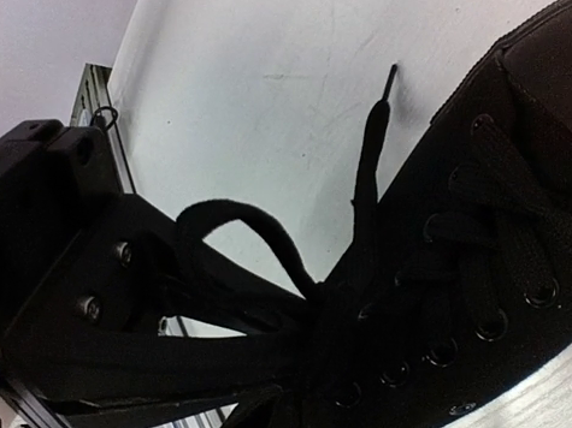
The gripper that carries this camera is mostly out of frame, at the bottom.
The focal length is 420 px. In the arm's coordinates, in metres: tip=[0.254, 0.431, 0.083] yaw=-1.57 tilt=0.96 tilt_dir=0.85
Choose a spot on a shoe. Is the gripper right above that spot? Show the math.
Shoe: at (541, 202)
Where the gripper would land: (386, 378)
Offset right in the picture ≈ 0.045 m
Offset up in the picture ≈ 0.050 m
Picture right, in the arm's axes = (cos(yaw), sin(yaw)) = (cos(-1.57), sin(-1.57)) = (0.001, -1.000)
Picture up, in the arm's axes = (-sin(yaw), cos(yaw)) = (1.000, 0.001)
Move = offset right · picture right + offset up · picture up = 0.045 · (0.001, -1.000) + 0.050 · (1.000, 0.001) = (0.050, -0.045) m
Goal = tip + move = (0.254, 0.431) + (0.050, -0.045) = (0.304, 0.386) m
Length of the move = √(0.050² + (-0.045)²) = 0.067 m
Lined up (within 0.02 m)? 0.067 ≥ 0.02, so no
